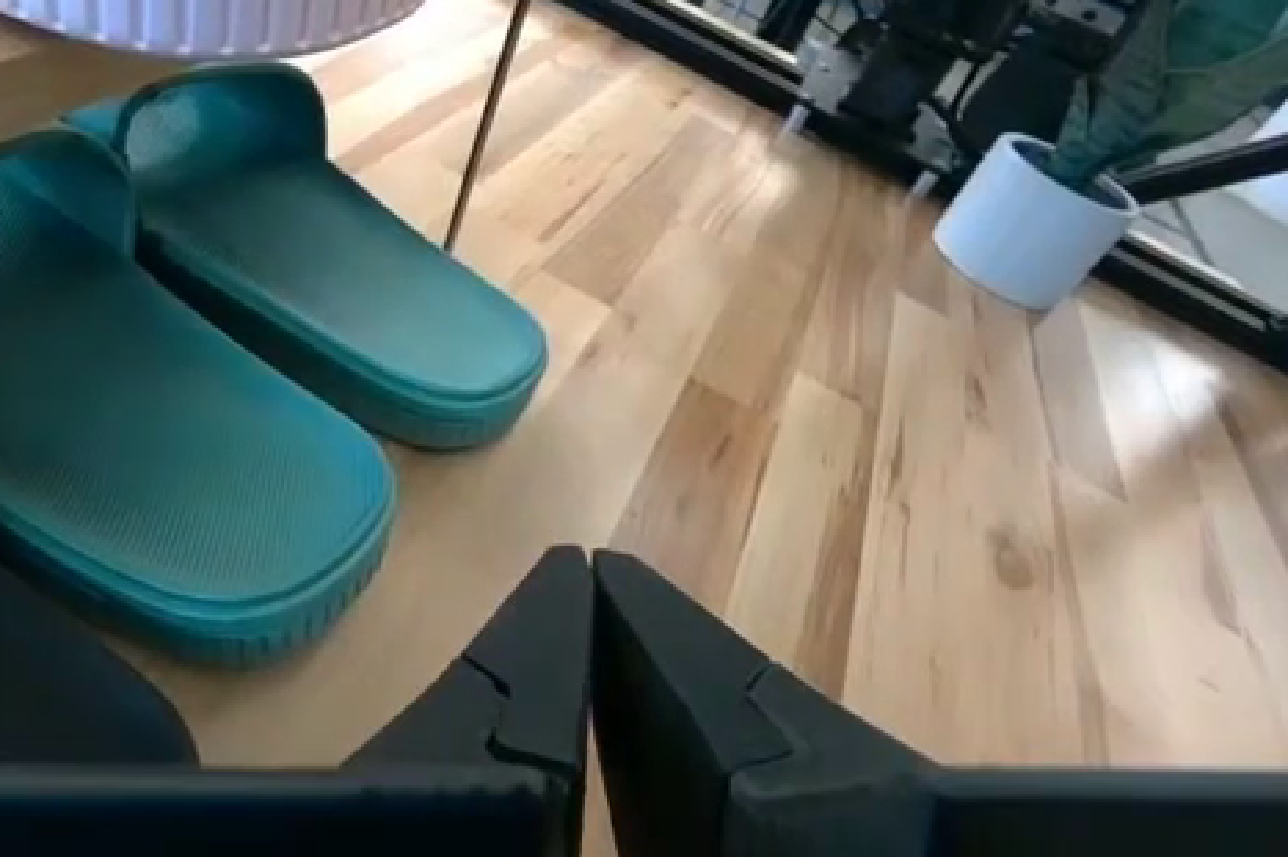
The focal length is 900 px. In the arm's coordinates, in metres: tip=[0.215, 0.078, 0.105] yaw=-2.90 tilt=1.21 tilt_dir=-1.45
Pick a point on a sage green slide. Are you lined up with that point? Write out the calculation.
Sage green slide: at (175, 480)
Spot straight below the gripper: below the image
Error right in the image ~ -0.074 m
Error up in the image ~ 0.103 m
Image right, in the arm's axes = (cos(yaw), sin(yaw)) = (cos(-2.90), sin(-2.90)) = (-0.971, -0.239)
Image up, in the arm's axes = (-sin(yaw), cos(yaw)) = (0.239, -0.971)
Move = error right * image right + error up * image up = -0.074 * (-0.971, -0.239) + 0.103 * (0.239, -0.971) = (0.096, -0.082) m
Goal = tip + move = (0.215, 0.078) + (0.096, -0.082) = (0.311, -0.004) m
Length of the move = sqrt(0.096**2 + (-0.082)**2) = 0.126 m
Lined up (within 0.02 m)? 0.126 >= 0.02, so no
